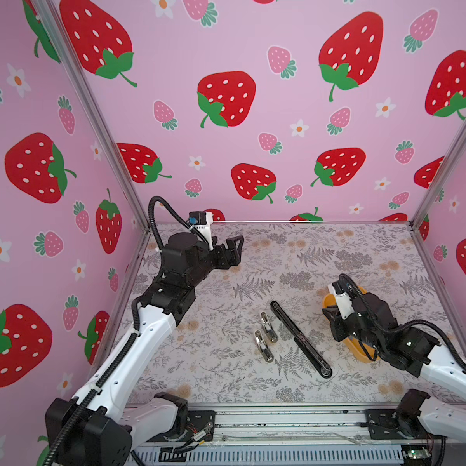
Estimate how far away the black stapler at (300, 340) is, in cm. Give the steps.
Actual size: about 28.5 cm
Edges: (271, 302), (328, 377)
Size in the image = sqrt((328 - 271)^2 + (377 - 302)^2) = 94 px
Focal length: about 280 px
Distance = focal length * actual size / size in the image = 280 * 28.5 / 94 = 84.9 cm
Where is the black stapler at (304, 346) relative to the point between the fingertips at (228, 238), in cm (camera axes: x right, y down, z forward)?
21.7, 32.6, 11.6
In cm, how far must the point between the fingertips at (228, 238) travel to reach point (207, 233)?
10.6
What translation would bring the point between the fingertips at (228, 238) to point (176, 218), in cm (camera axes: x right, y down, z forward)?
-9.3, -3.7, -14.5
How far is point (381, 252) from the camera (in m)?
1.139
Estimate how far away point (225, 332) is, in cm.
92.6
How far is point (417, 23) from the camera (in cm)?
73.8
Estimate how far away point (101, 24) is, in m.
0.731
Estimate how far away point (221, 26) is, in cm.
74.7
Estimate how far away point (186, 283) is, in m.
0.568
